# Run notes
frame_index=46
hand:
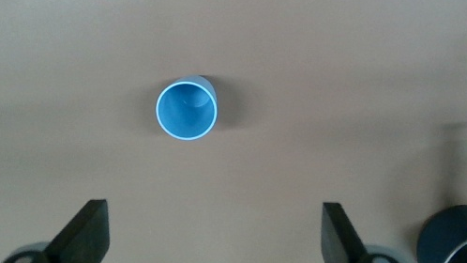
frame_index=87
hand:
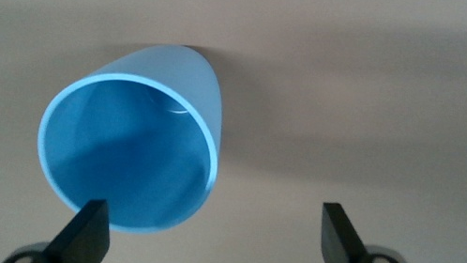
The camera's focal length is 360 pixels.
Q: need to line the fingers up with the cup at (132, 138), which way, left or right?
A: Left
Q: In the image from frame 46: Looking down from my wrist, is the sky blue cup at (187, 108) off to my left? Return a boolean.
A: True
